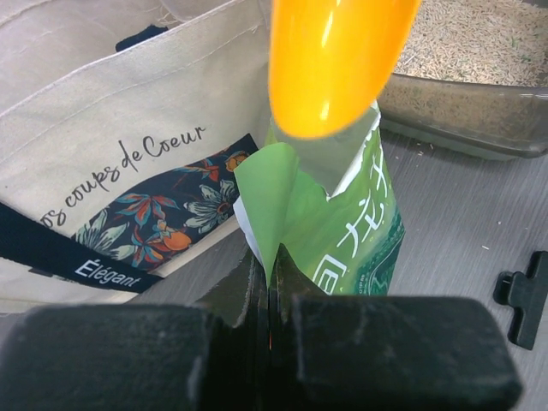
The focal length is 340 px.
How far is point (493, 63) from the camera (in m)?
0.410
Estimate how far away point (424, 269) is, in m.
0.371
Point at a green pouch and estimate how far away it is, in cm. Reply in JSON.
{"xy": [341, 235], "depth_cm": 19.3}
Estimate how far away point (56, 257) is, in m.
0.287
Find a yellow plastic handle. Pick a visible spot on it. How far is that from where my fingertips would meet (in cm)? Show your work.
Where the fingertips would meet: at (267, 248), depth ≈ 14.9 cm
Yellow plastic handle: at (336, 49), depth ≈ 12.5 cm
Forward = object depth - fingertip depth = 12.5 - 14.9 = -2.4 cm
Right of the fingertips ≈ 2.6 cm
Down from the fingertips ≈ -7.8 cm
Total distance = √(forward² + right² + down²) = √((-2.4)² + 2.6² + (-7.8)²) = 8.6 cm
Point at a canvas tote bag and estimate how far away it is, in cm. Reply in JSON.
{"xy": [124, 145], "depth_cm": 26.3}
